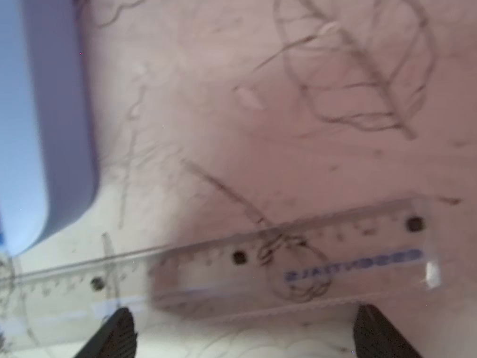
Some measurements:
Measured along the approach axis, the fingertips are short of the ruler near (351, 256) by 0.8 centimeters.
The lateral and vertical move bringing the gripper in line with the ruler near (351, 256) is 3.1 centimeters right and 1.9 centimeters up.
